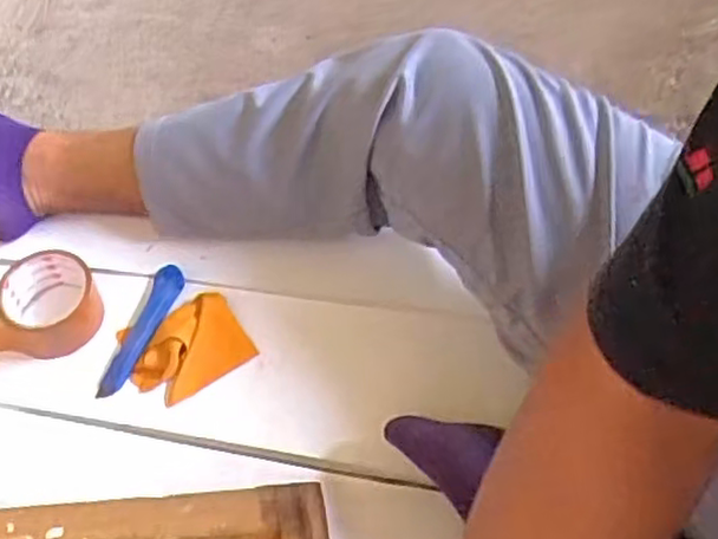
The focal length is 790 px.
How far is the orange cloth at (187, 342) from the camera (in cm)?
72.8
